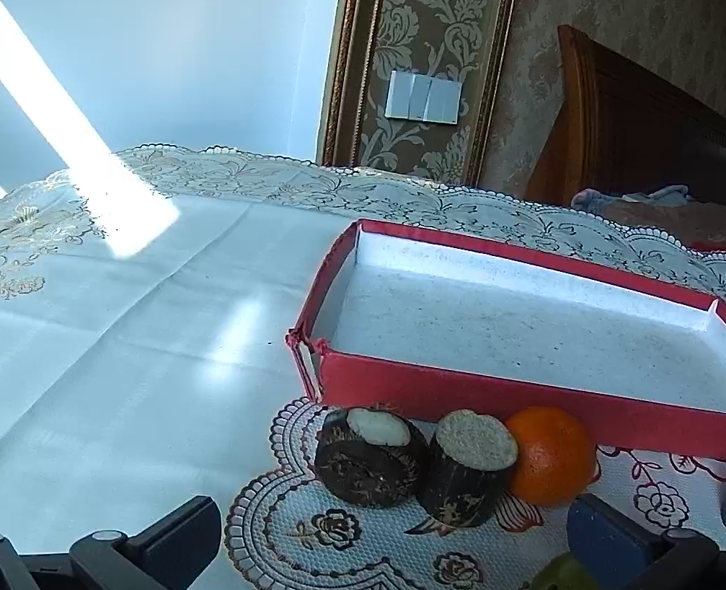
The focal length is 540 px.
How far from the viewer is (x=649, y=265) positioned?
0.56 metres

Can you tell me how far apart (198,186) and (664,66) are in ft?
5.42

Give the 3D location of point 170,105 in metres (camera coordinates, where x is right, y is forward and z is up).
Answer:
(-0.309, 0.798, 0.312)

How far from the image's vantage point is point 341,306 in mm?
333

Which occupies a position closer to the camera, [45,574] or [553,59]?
[45,574]

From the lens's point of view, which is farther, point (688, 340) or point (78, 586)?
point (688, 340)

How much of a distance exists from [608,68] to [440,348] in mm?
1261

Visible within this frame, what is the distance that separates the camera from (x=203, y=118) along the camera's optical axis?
0.83 m

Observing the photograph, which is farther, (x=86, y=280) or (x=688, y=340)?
(x=688, y=340)

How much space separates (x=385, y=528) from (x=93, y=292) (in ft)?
0.78

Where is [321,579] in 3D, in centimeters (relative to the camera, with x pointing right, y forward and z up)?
(-1.5, 16.0, -9.2)

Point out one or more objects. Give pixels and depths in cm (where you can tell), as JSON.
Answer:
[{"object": "wooden chair", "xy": [631, 130], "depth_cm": 132.1}, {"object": "red tray", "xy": [582, 407]}]

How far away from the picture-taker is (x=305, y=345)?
0.23 meters

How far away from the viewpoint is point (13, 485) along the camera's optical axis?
0.17 metres

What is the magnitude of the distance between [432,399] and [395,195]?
41.4 centimetres

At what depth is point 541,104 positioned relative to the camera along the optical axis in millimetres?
1243

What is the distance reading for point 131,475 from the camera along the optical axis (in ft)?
0.62

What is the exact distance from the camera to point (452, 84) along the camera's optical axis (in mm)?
997
